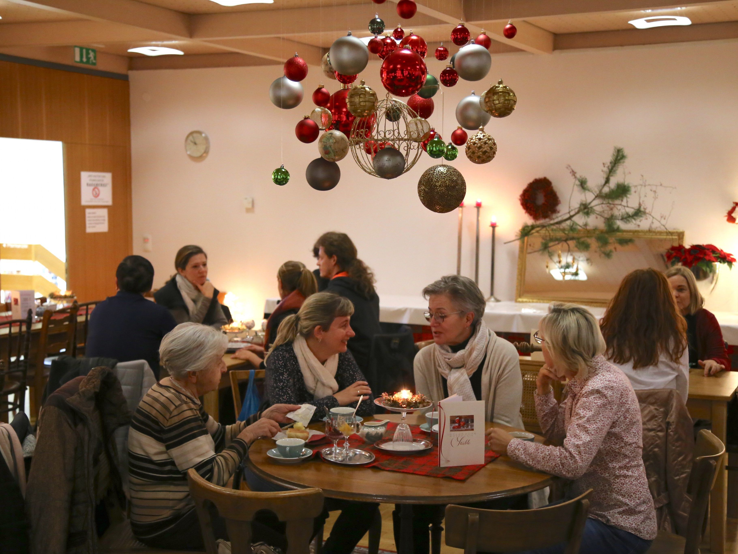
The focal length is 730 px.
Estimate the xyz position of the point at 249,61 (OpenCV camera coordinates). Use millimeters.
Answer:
(-1317, -2372, 8023)

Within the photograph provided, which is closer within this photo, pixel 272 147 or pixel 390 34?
pixel 390 34

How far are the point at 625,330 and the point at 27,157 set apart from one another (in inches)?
263

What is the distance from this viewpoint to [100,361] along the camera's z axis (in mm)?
2969

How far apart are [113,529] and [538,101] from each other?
5561mm

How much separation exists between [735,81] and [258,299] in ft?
16.8

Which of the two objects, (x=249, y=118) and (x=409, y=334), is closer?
(x=409, y=334)

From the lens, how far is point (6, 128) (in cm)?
740

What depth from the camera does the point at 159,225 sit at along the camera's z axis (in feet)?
28.2

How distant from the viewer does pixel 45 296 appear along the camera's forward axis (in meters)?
7.04

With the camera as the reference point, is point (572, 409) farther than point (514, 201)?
No

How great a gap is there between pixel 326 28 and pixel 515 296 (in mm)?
3011

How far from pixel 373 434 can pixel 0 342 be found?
3.82 m

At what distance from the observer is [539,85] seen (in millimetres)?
6844

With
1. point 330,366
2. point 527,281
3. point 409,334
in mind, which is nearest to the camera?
point 330,366

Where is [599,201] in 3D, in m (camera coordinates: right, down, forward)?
(2.11, -0.69, 6.65)

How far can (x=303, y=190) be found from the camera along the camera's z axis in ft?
25.8

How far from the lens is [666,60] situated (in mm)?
6422

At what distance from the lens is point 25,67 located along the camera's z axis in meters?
7.48

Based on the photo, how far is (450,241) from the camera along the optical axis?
23.9ft

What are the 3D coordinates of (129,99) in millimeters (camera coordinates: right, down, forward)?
(-2843, -2096, 8617)

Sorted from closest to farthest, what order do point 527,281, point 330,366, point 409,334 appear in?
point 330,366 → point 409,334 → point 527,281

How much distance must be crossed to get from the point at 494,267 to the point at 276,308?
3.31 meters
